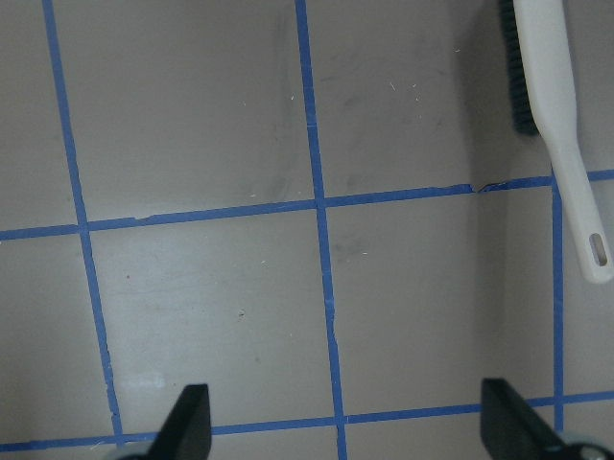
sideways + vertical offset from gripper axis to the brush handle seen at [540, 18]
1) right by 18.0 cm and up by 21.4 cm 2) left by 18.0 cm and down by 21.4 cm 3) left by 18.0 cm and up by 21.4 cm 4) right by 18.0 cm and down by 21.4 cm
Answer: 1) right by 18.0 cm and up by 21.4 cm
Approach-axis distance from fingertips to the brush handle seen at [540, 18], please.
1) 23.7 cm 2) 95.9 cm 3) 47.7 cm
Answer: 1) 23.7 cm
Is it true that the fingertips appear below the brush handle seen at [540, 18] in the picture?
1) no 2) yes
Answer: 2) yes
